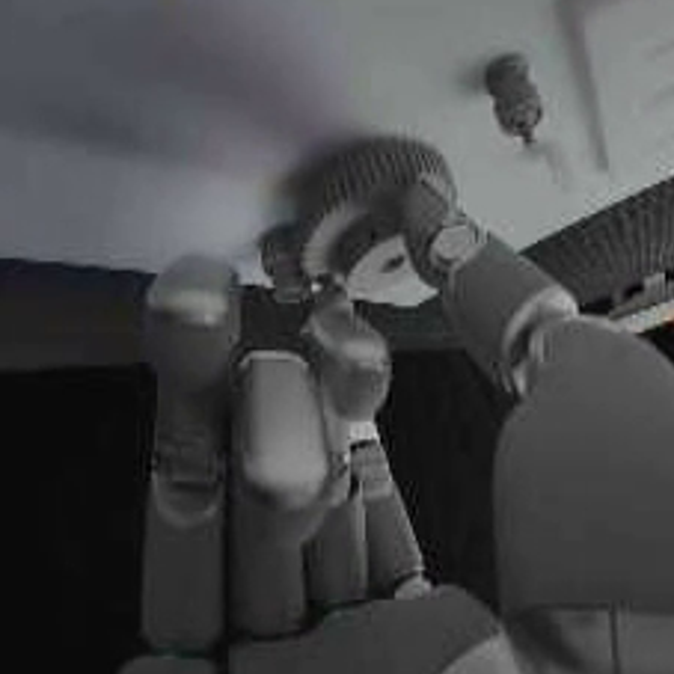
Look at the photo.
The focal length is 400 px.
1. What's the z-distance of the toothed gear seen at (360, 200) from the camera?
Approximately 12.0 centimetres.
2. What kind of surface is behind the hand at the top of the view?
A plain, pale grey surface
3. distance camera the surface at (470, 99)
11.1 centimetres from the camera.
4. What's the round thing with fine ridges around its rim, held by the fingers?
A toothed gear, by the look of it
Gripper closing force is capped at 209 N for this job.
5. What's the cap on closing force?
209 N
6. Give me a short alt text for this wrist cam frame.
A dark robotic hand with jointed fingers holds a ridged, gear-like part near a pale surface.
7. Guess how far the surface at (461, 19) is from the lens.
I'd estimate 8.3 centimetres.
